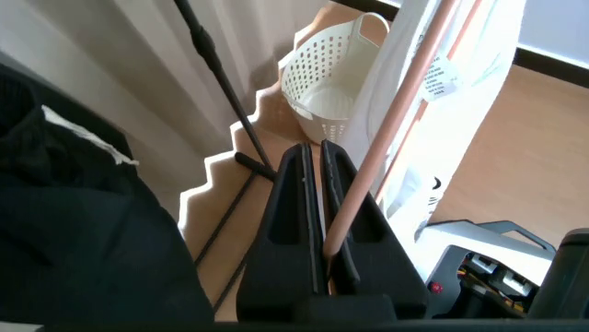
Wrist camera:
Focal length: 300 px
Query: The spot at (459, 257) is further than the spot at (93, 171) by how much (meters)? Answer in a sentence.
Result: Depth difference is 0.480 metres.
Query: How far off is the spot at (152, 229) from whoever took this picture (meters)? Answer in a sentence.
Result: I'd estimate 0.430 metres.
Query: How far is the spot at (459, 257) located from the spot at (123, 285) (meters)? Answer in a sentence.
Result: My estimate is 0.903 metres.
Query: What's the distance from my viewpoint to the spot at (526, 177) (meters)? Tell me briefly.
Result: Somewhere near 1.172 metres.
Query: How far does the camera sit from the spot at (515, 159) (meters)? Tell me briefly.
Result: Estimated at 1.203 metres.
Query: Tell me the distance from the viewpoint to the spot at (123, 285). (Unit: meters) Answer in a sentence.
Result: I'd say 0.332 metres.
